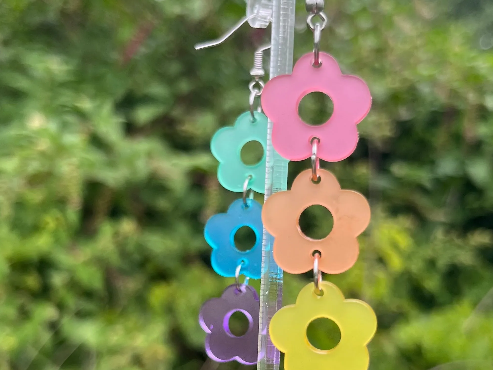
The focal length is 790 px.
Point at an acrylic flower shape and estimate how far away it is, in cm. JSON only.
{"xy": [329, 130], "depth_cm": 15.1}
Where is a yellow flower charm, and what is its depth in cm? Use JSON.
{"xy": [313, 357], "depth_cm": 15.1}
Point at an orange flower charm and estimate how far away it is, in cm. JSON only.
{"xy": [304, 246], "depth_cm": 14.9}
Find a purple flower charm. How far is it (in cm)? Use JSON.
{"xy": [220, 325], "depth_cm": 17.3}
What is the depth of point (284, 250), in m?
0.15
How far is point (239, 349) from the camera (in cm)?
16.9
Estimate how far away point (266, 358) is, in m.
0.16
